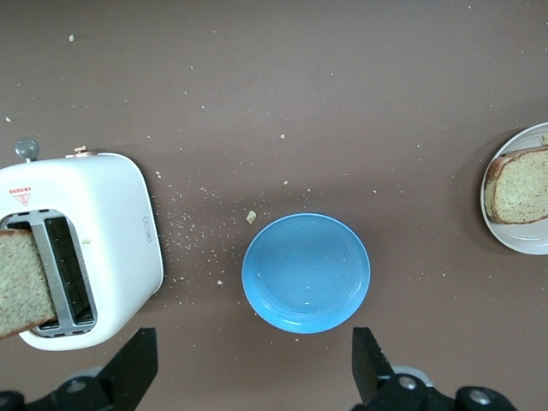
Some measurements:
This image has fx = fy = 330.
the bread slice near [516, 180] camera range:
0.467 metres
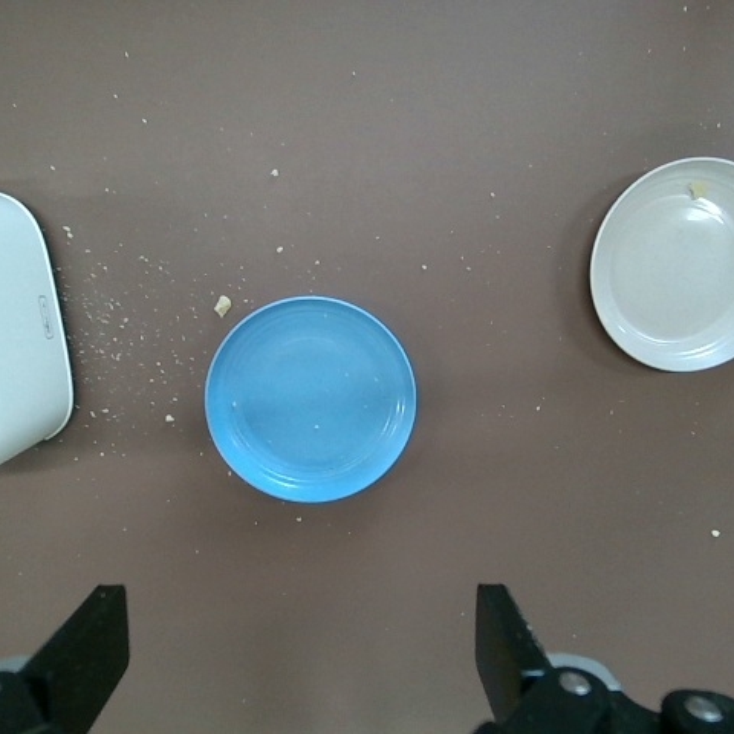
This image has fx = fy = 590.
the blue plate camera range:
0.576 metres
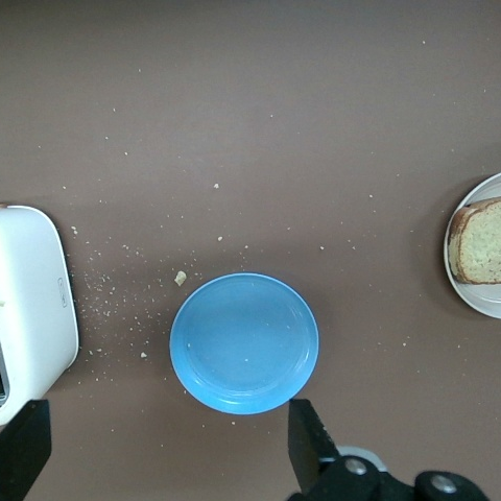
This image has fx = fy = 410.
the blue plate camera range:
0.555 metres
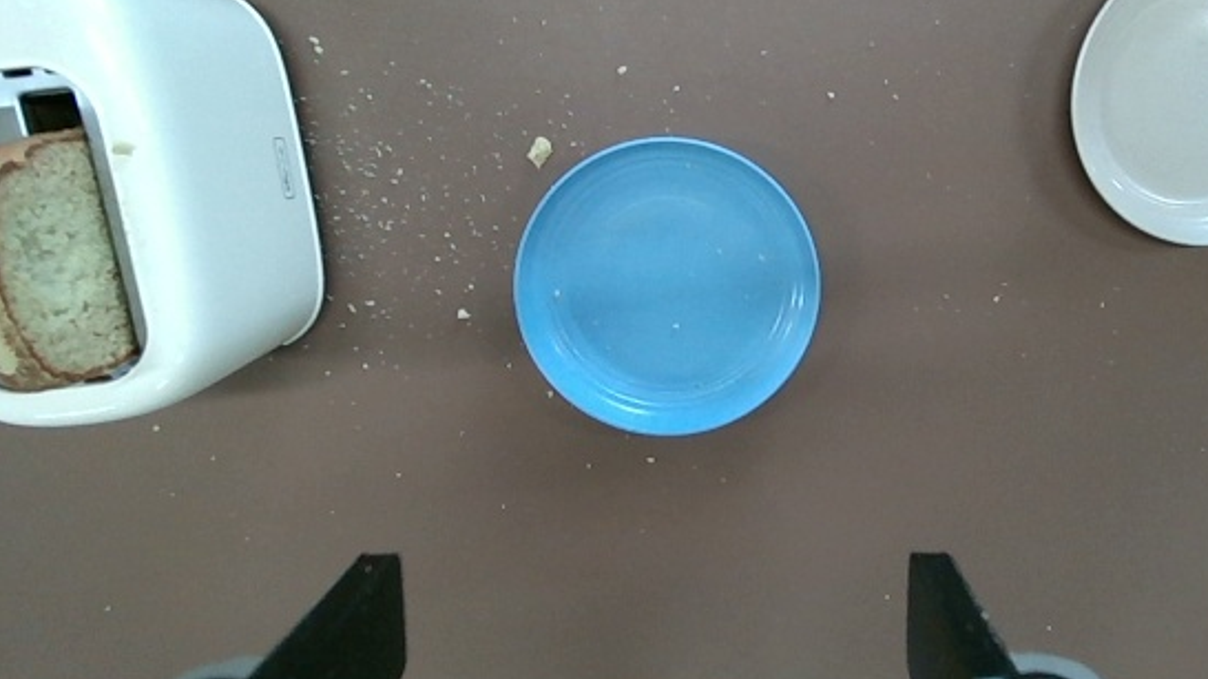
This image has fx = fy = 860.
the white toaster camera range:
0.413 metres
